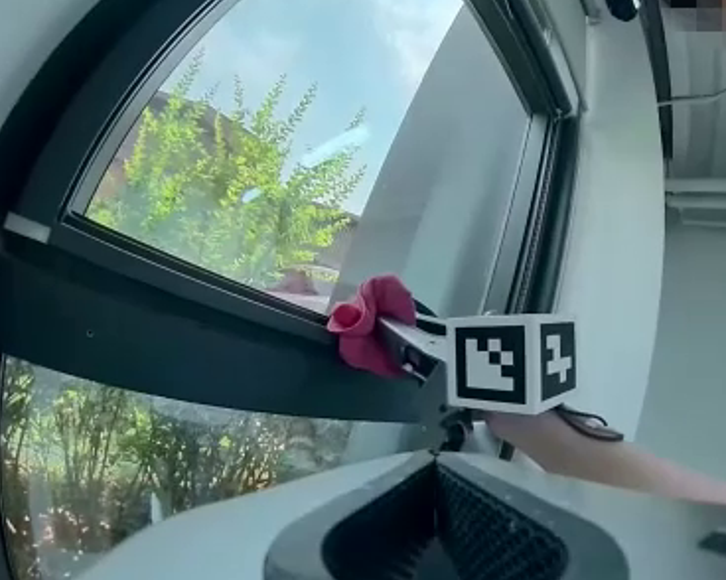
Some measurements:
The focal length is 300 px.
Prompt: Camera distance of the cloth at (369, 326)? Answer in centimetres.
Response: Roughly 29.0 centimetres.

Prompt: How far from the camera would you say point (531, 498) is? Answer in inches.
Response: Close to 2.4 inches.

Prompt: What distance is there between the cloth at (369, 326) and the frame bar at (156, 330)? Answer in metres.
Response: Roughly 0.179 metres.

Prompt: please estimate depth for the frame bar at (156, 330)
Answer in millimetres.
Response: Roughly 202 millimetres.

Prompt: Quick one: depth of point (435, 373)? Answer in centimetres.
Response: That's 21.5 centimetres.

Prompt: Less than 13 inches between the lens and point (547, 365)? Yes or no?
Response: Yes

